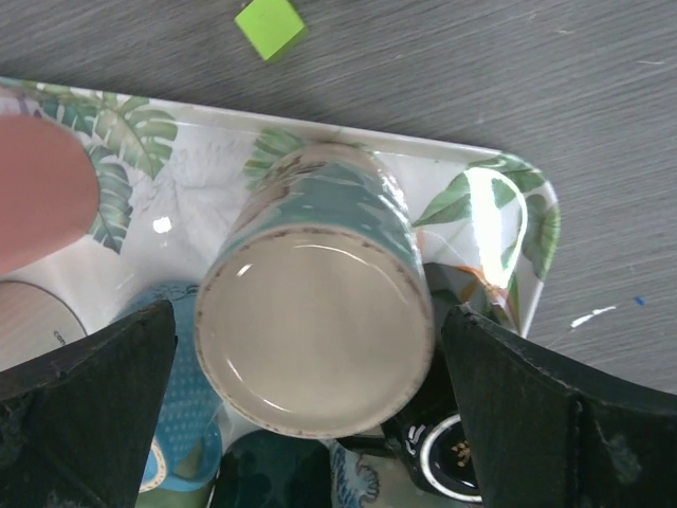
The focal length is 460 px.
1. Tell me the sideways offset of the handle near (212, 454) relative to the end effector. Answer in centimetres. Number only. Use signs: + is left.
+6.2
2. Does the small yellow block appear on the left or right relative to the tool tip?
left
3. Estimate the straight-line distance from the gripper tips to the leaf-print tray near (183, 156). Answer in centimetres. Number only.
15.4
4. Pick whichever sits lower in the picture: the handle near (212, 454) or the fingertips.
The handle near (212, 454)
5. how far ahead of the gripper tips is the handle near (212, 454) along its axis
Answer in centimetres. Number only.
0.7
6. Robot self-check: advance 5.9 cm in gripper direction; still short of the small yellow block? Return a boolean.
True
